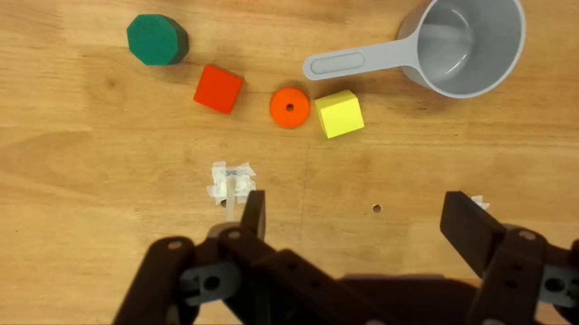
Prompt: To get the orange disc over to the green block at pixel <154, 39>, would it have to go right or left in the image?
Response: left

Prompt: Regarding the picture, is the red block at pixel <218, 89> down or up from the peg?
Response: up

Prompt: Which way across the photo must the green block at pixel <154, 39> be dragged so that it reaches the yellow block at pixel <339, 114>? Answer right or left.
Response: right

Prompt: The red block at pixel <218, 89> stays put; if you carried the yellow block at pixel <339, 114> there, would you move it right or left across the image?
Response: left

